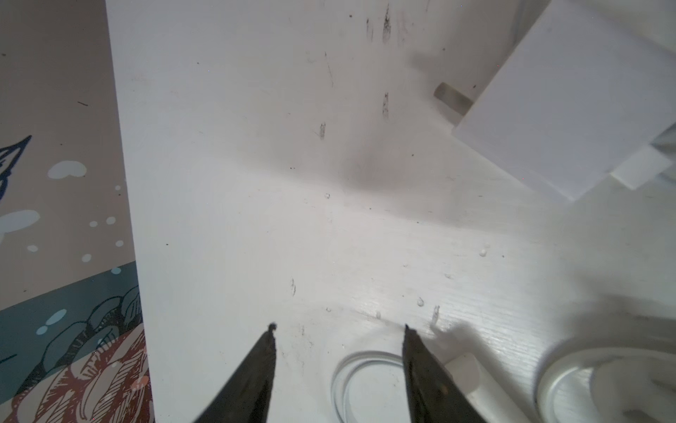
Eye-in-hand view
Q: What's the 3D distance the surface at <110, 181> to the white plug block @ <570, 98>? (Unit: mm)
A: 388 mm
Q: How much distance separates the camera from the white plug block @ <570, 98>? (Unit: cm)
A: 8.0 cm
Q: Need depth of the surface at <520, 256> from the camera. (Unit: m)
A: 0.122 m
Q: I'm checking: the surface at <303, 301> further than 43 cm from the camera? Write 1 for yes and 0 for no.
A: 0
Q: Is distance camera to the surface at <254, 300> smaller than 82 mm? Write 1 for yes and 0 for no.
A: 0
